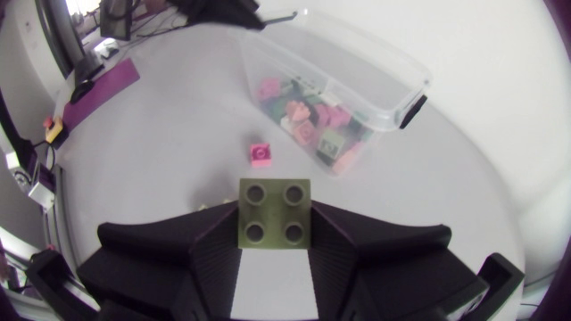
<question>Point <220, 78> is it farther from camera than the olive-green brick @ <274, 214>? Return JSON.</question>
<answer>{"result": true}</answer>
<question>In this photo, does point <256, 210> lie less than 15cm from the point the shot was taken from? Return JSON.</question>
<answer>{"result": true}</answer>
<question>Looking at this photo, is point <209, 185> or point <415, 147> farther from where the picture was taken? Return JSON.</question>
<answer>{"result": "point <415, 147>"}</answer>
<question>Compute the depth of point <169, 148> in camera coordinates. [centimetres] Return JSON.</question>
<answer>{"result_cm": 34.4}</answer>
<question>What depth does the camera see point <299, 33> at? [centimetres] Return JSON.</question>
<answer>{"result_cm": 37.0}</answer>
